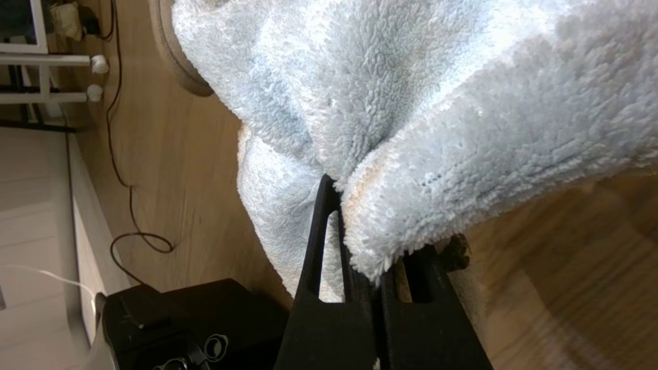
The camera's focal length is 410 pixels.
What depth would a depth sensor at the camera report for the point at <10, 5>?
Options: 2.62 m | 1.26 m
1.26 m
How far away does the point at <53, 351> sit from the point where this was shot?
Options: 14.77 m | 4.19 m | 2.23 m | 7.87 m
2.23 m
depth from camera for the point at <29, 108>
Options: 0.95 m | 1.63 m
1.63 m
distance camera the point at <203, 216>
Options: 1.32 m | 0.45 m | 0.77 m | 2.26 m
0.77 m
Please determine how far apart the point at <81, 59> and the point at <53, 351> are.
Options: 1.36 m | 1.92 m
1.92 m
What is the direct line distance between the point at <93, 29> and the point at <203, 216>?
Options: 0.77 m | 0.45 m | 2.25 m | 1.32 m
0.77 m
please estimate depth for the point at <81, 59>
Options: 1.83 m | 1.10 m | 5.02 m | 3.03 m
1.10 m
